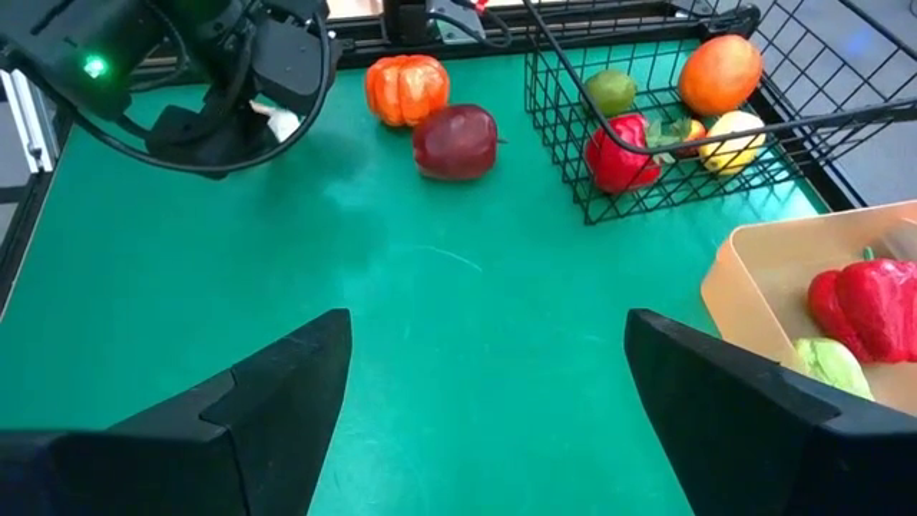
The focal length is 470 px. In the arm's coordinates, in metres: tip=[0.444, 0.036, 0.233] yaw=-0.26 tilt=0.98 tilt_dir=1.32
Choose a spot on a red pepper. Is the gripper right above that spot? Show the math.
Red pepper: at (864, 294)
Spot straight below the gripper: (473, 493)
Error right in the image ~ 0.277 m
Error up in the image ~ 0.119 m
Image right, in the arm's axes = (cos(yaw), sin(yaw)) = (cos(-0.26), sin(-0.26)) = (0.966, -0.257)
Image up, in the arm's axes = (-sin(yaw), cos(yaw)) = (0.257, 0.966)
Move = error right * image right + error up * image up = 0.277 * (0.966, -0.257) + 0.119 * (0.257, 0.966) = (0.298, 0.044) m
Target = tip + move = (0.444, 0.036) + (0.298, 0.044) = (0.742, 0.080) m
Distance to move = sqrt(0.298**2 + 0.044**2) = 0.301 m
Lined up (within 0.02 m)? 0.301 >= 0.02, so no
